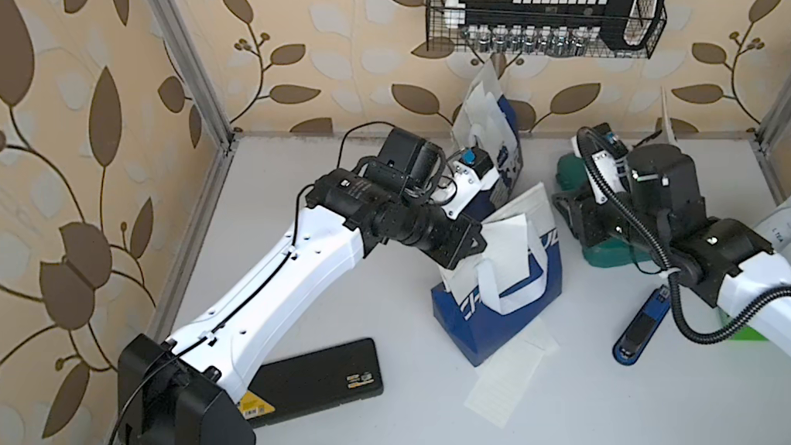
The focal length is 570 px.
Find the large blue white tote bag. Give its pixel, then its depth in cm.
(485, 115), 100.8 cm
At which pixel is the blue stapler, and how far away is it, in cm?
(648, 317), 92.2 cm
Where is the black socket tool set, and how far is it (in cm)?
(619, 10), 85.3 cm
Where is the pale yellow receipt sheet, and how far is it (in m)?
(498, 381), 0.896 m
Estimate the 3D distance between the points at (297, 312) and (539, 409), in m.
0.523
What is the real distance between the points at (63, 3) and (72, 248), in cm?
33.8
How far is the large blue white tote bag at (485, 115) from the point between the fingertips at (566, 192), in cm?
26.6
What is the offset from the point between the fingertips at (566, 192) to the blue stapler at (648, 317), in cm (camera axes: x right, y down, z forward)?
15.5, 20.3, 11.7
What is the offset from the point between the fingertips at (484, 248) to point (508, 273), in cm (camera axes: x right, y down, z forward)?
3.3, 3.6, 0.8
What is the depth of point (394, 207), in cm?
56.8
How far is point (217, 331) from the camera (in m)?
0.453
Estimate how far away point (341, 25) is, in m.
1.062
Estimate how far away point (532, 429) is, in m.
0.850
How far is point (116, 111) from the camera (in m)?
0.917
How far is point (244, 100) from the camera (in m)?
1.206
